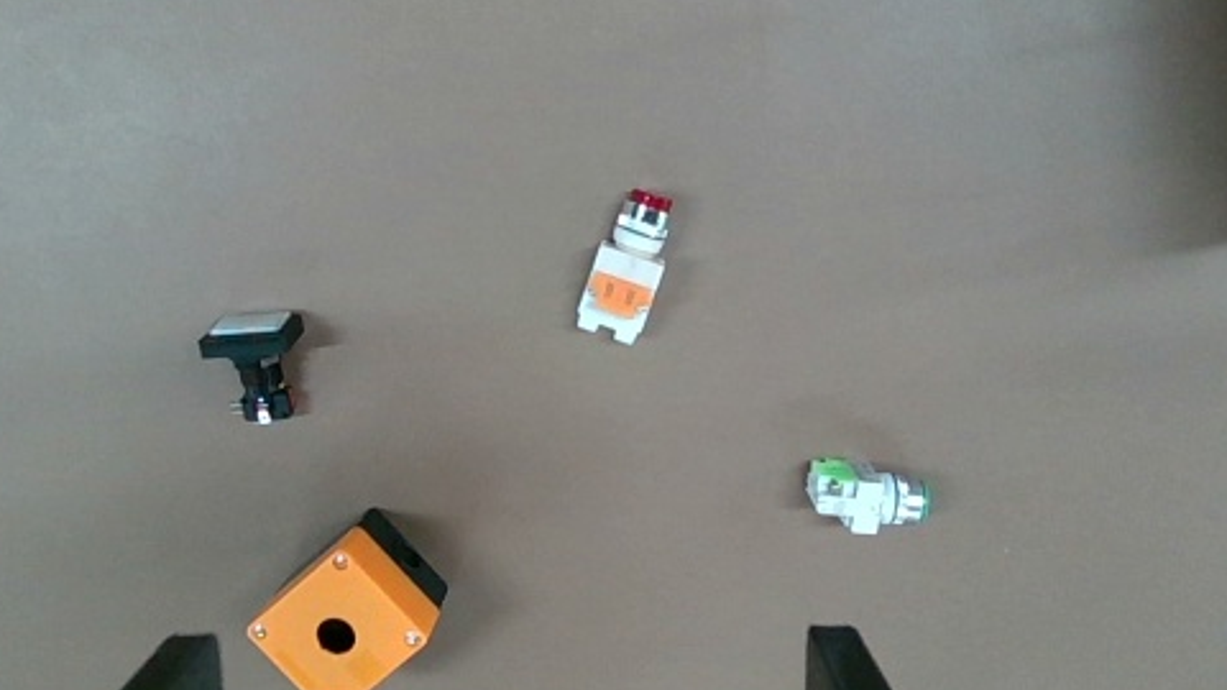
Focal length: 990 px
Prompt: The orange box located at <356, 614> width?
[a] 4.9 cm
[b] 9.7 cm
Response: b

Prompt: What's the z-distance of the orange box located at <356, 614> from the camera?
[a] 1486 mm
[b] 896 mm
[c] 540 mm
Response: c

